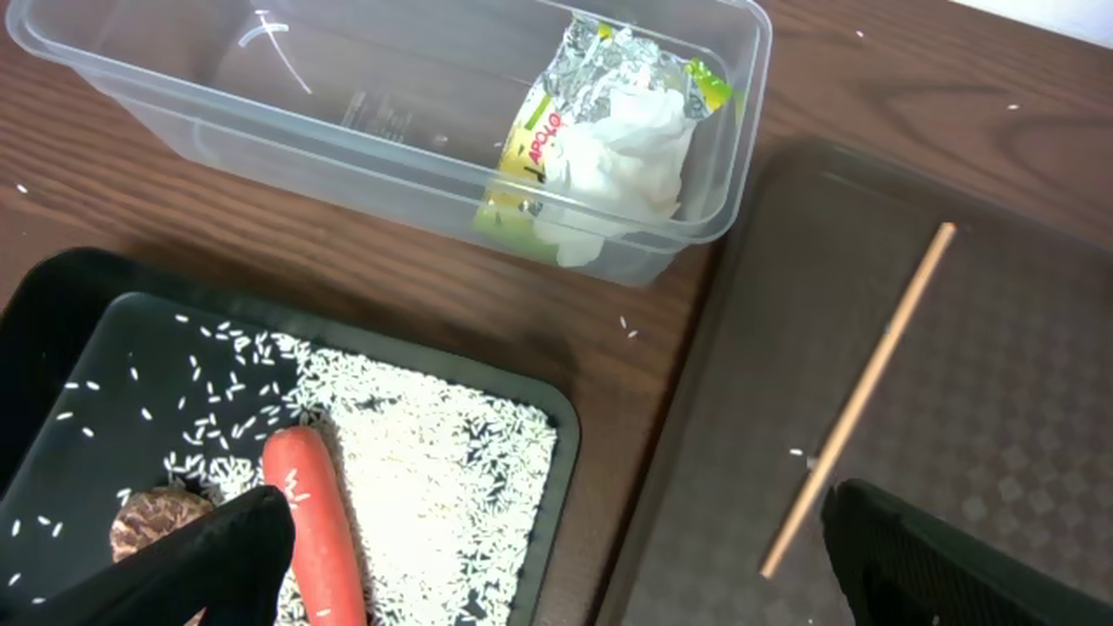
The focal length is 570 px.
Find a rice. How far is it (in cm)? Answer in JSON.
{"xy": [435, 461], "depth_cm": 28.8}
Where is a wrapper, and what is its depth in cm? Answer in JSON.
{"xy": [534, 155], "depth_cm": 29.5}
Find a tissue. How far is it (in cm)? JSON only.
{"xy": [619, 141], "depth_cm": 27.2}
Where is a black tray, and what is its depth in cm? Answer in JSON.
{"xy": [72, 331], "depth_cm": 28.1}
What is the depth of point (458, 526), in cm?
28.1
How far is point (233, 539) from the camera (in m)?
0.08
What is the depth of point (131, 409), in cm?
28.4
